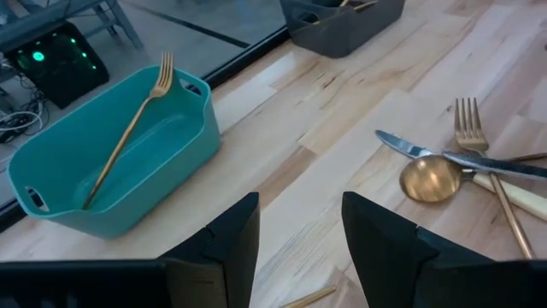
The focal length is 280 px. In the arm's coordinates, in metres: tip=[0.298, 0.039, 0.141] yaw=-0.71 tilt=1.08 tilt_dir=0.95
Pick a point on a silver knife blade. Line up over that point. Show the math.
Silver knife blade: at (413, 151)
Where the gripper would land: (320, 304)
Gap right in the picture: about 0.114 m
Gap up in the picture: about 0.144 m
Picture right, in the arm's axes = (cos(yaw), sin(yaw)) = (cos(-0.71), sin(-0.71)) = (0.758, -0.652)
Picture up, in the arm's axes = (-sin(yaw), cos(yaw)) = (0.652, 0.758)
Move = gap right * picture right + gap up * picture up = 0.114 * (0.758, -0.652) + 0.144 * (0.652, 0.758) = (0.180, 0.035) m
Goal = tip + move = (0.298, 0.039) + (0.180, 0.035) = (0.478, 0.074) m
Distance to move = sqrt(0.180^2 + 0.035^2) = 0.183 m
Lined up before the move (within 0.02 m)? 0.183 >= 0.02, so no
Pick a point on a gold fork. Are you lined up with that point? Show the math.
Gold fork: at (164, 81)
Where the gripper would land: (320, 304)
Gap right in the picture: about -0.170 m
Gap up in the picture: about 0.247 m
Picture right, in the arm's axes = (cos(yaw), sin(yaw)) = (cos(-0.71), sin(-0.71)) = (0.758, -0.652)
Picture up, in the arm's axes = (-sin(yaw), cos(yaw)) = (0.652, 0.758)
Move = gap right * picture right + gap up * picture up = -0.170 * (0.758, -0.652) + 0.247 * (0.652, 0.758) = (0.032, 0.298) m
Goal = tip + move = (0.298, 0.039) + (0.032, 0.298) = (0.330, 0.337) m
Distance to move = sqrt(0.032^2 + 0.298^2) = 0.300 m
Lined up (within 0.02 m)? 0.300 >= 0.02, so no
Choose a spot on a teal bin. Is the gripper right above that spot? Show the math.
Teal bin: at (57, 162)
Where the gripper would land: (320, 304)
Gap right in the picture: about -0.297 m
Gap up in the picture: about 0.154 m
Picture right, in the arm's axes = (cos(yaw), sin(yaw)) = (cos(-0.71), sin(-0.71)) = (0.758, -0.652)
Picture up, in the arm's axes = (-sin(yaw), cos(yaw)) = (0.652, 0.758)
Move = gap right * picture right + gap up * picture up = -0.297 * (0.758, -0.652) + 0.154 * (0.652, 0.758) = (-0.125, 0.310) m
Goal = tip + move = (0.298, 0.039) + (-0.125, 0.310) = (0.173, 0.349) m
Distance to move = sqrt((-0.125)^2 + 0.310^2) = 0.334 m
Lined up (within 0.02 m)? 0.334 >= 0.02, so no
